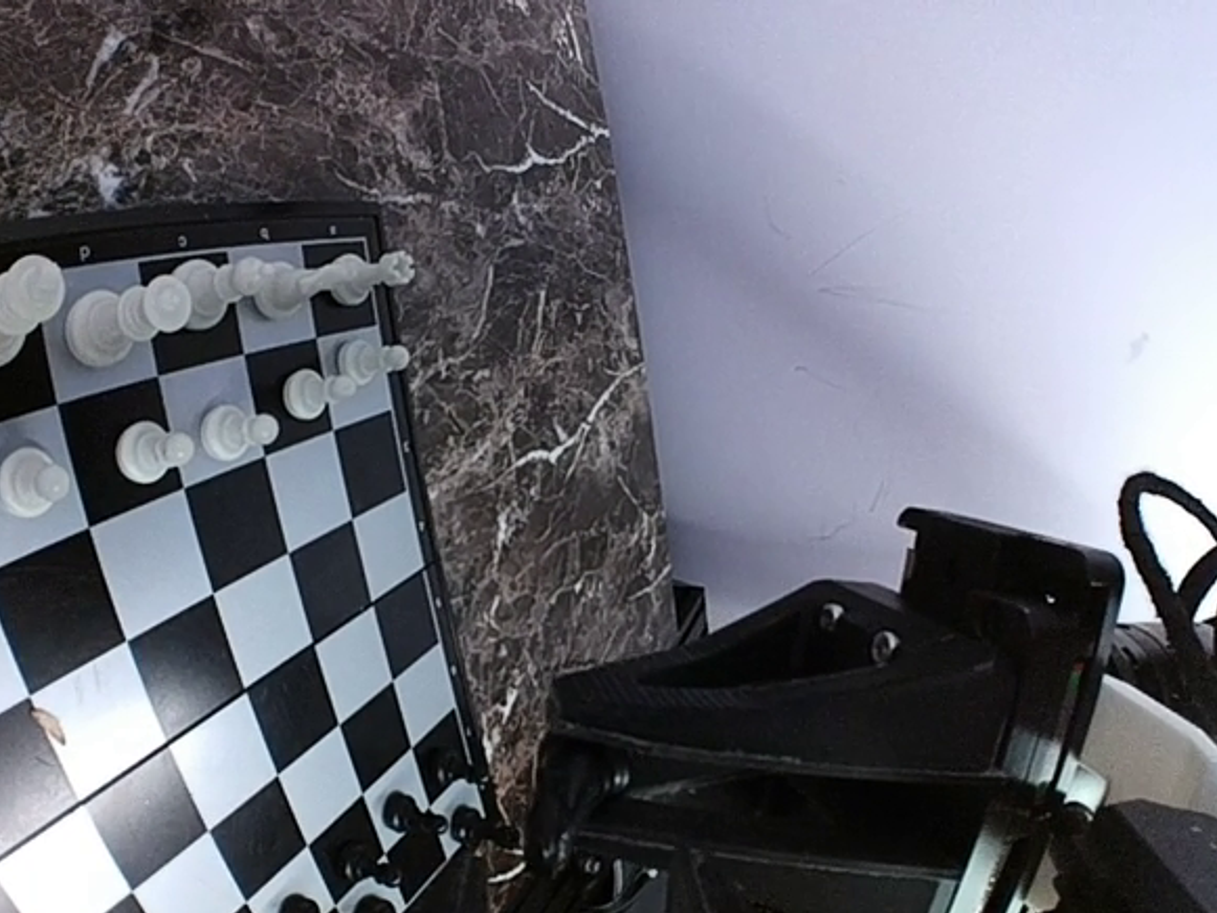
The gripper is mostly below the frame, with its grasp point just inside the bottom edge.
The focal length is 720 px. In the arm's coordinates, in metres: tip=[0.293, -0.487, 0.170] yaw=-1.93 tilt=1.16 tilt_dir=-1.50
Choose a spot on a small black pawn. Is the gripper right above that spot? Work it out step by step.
Small black pawn: at (403, 815)
Spot straight below the gripper: (100, 720)
Error right in the image: about 0.116 m
Error up in the image: about -0.067 m
Image right, in the arm's axes = (cos(yaw), sin(yaw)) = (cos(-1.93), sin(-1.93)) = (-0.352, -0.936)
Image up, in the arm's axes = (-sin(yaw), cos(yaw)) = (0.936, -0.352)
Move = error right * image right + error up * image up = 0.116 * (-0.352, -0.936) + (-0.067) * (0.936, -0.352) = (-0.104, -0.085) m
Goal = tip + move = (0.293, -0.487) + (-0.104, -0.085) = (0.189, -0.572) m
Distance to move = sqrt((-0.104)^2 + (-0.085)^2) = 0.134 m
Lined up (within 0.02 m)? 0.134 >= 0.02, so no
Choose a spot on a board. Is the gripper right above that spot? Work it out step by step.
Board: at (185, 679)
Spot straight below the gripper: (100, 720)
Error right in the image: about 0.029 m
Error up in the image: about 0.006 m
Image right, in the arm's axes = (cos(yaw), sin(yaw)) = (cos(-1.93), sin(-1.93)) = (-0.352, -0.936)
Image up, in the arm's axes = (-sin(yaw), cos(yaw)) = (0.936, -0.352)
Move = error right * image right + error up * image up = 0.029 * (-0.352, -0.936) + 0.006 * (0.936, -0.352) = (-0.005, -0.029) m
Goal = tip + move = (0.293, -0.487) + (-0.005, -0.029) = (0.288, -0.516) m
Distance to move = sqrt((-0.005)^2 + (-0.029)^2) = 0.029 m
Lined up (within 0.02 m)? 0.029 >= 0.02, so no
